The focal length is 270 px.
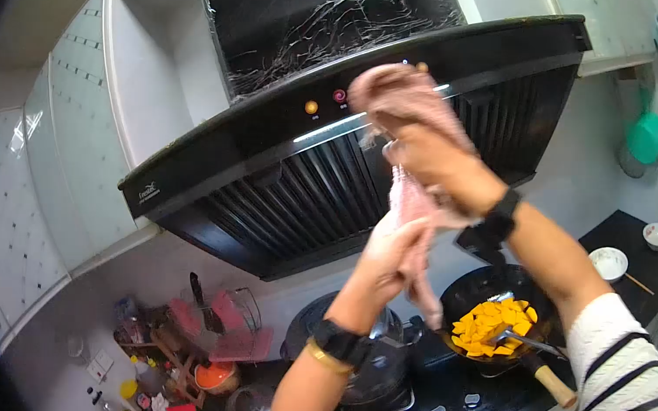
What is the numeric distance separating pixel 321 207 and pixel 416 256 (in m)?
0.362

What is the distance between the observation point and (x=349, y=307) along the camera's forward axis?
0.844 feet

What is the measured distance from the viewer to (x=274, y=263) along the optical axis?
75.9 centimetres

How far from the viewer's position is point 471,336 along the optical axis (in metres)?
0.620

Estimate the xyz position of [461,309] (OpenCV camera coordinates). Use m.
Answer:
(0.381, 0.323, 0.691)

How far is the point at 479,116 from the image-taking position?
1.494 ft

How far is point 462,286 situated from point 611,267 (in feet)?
2.055

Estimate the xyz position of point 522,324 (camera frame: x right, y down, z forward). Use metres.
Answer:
(0.532, 0.360, 0.566)

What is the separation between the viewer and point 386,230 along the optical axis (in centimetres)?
29.4

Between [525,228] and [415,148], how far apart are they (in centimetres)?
15.4

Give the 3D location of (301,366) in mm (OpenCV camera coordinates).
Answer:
(-34, 165, 240)

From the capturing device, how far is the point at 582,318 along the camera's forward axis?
14.5 centimetres

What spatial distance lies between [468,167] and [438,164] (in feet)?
0.121

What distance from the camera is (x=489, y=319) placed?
65.6 centimetres

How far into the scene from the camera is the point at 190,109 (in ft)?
2.515

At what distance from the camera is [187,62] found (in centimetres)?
67.8
